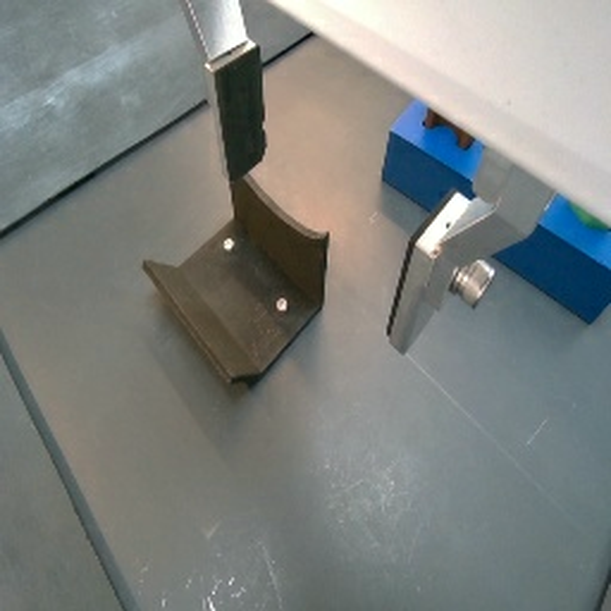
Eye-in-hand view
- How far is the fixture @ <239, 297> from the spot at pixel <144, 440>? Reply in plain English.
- 12.0 centimetres or so.
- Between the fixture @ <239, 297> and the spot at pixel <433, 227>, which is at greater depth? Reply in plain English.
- The fixture @ <239, 297> is the farther one.
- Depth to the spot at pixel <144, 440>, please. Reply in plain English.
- The depth is 29.1 centimetres.
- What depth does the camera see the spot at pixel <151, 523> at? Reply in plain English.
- 26.4 centimetres or so.
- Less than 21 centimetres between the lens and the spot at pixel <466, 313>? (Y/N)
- N
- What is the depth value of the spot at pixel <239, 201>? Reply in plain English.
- It's about 35.6 centimetres away.
